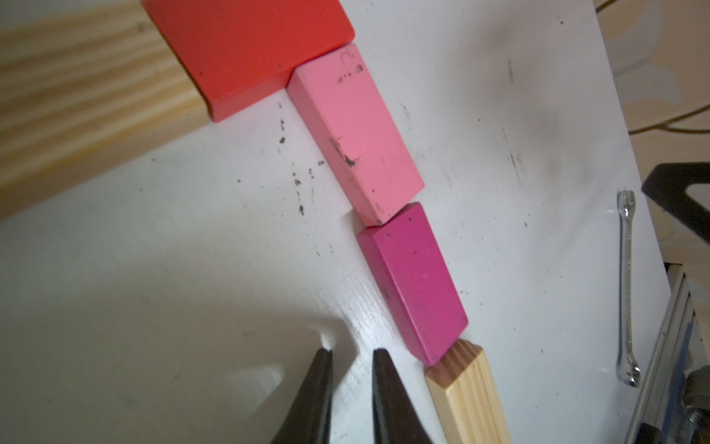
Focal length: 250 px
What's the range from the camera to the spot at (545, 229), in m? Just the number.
0.174
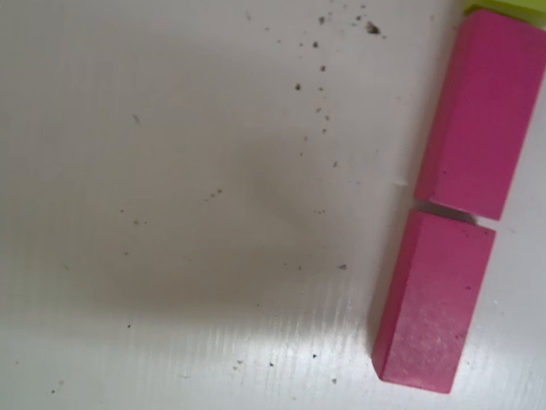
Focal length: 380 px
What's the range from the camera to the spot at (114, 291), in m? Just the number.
0.147
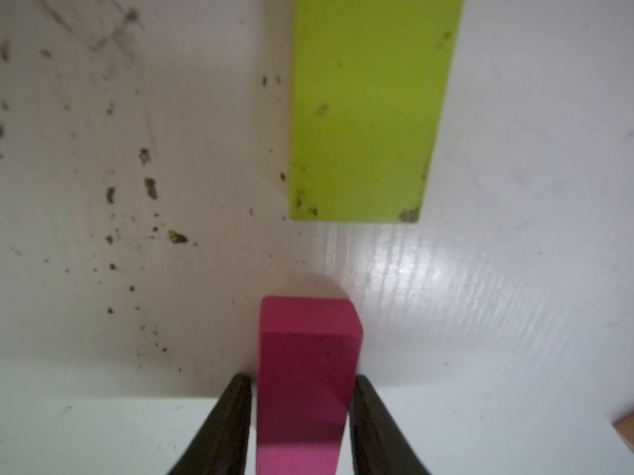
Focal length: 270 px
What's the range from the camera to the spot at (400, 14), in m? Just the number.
0.047
